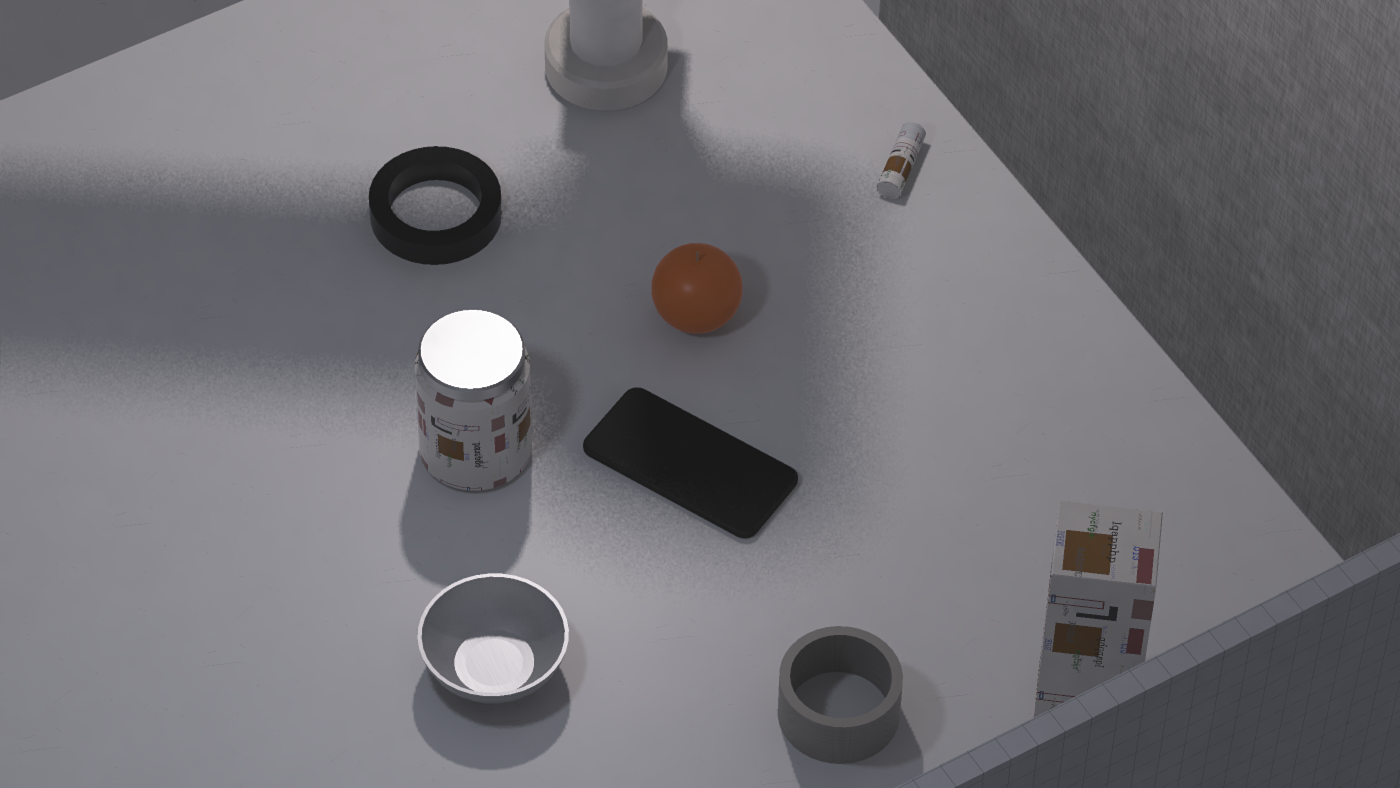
[request] How far is the bowl at (493, 637) from the surface at (793, 336)?
[reply] 0.38 m
[request] What's the depth to the bowl at (493, 637)?
[reply] 3.46 m
[request] Report the point-to-point distance between the phone at (690, 462) and the surface at (829, 346).
[reply] 0.17 m
[request] What's the distance to the surface at (793, 336) from the camera position?
[reply] 3.66 m
